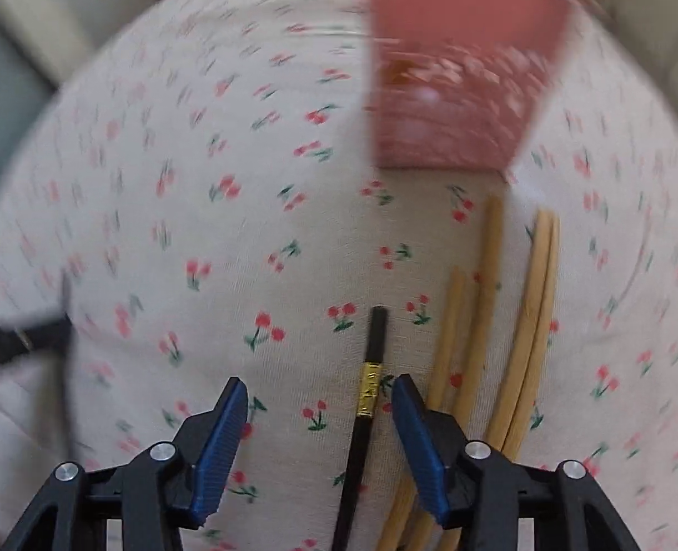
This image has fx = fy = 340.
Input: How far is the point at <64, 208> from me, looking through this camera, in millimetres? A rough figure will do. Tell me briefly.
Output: Looks like 163 millimeters.
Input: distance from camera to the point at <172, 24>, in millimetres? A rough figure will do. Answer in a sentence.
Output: The camera is 240 millimeters from the point at <172, 24>.
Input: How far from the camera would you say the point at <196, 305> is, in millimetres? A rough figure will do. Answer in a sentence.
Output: That's 134 millimeters.
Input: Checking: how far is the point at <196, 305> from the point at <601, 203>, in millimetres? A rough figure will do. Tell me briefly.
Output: ~209 millimeters
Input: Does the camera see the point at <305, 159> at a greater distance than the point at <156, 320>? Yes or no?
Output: Yes.
